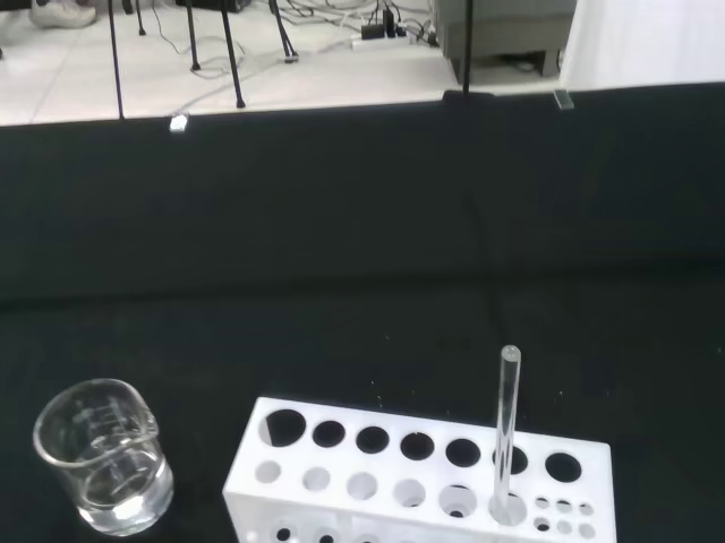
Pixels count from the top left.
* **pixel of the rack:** (421,475)
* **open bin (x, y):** Not found.
